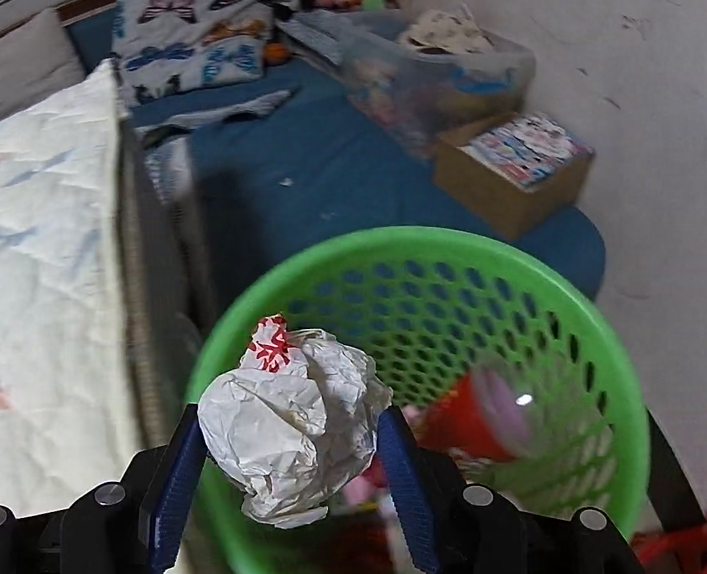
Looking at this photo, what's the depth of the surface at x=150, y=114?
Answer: about 109.6 cm
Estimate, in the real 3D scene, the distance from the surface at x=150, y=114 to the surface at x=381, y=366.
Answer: about 114.9 cm
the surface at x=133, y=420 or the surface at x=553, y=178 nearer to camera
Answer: the surface at x=133, y=420
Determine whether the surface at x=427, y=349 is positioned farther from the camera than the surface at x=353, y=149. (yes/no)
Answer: no
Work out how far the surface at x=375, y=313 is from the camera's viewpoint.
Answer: about 32.6 cm
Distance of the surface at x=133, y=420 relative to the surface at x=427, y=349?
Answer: about 25.9 cm
